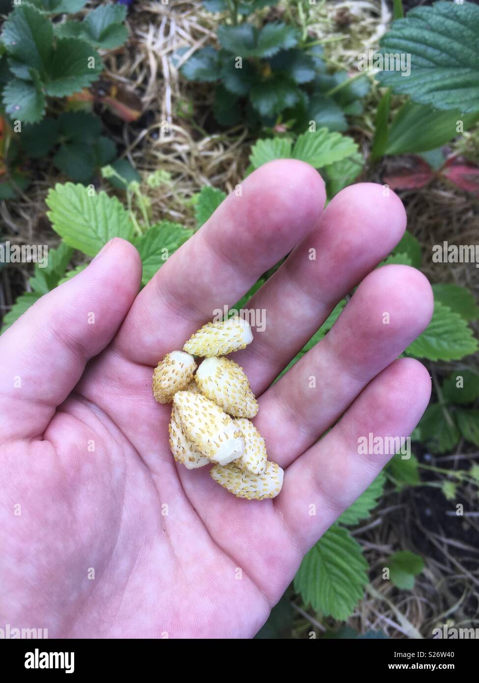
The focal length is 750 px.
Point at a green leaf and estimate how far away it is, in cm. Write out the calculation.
Location: (333, 574)
Edge pixels: (326, 616), (339, 526)
Size in pixels = √((339 − 326)² + (616 − 526)²) = 91 px
Physical size ≈ 5.1 cm
Depth = focal length × physical size ÷ size in pixels = 750 × 5.1 ÷ 91 = 42.0 cm
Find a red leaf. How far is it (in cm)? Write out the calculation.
Location: (410, 175)
Edge pixels: (384, 182), (431, 168)
Size in pixels = √((431 − 384)² + (182 − 168)²) = 49 px
Physical size ≈ 3.0 cm
Depth = focal length × physical size ÷ size in pixels = 750 × 3.0 ÷ 49 = 45.9 cm
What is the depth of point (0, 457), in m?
0.332
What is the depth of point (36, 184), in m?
0.507
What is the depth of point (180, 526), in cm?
37.3
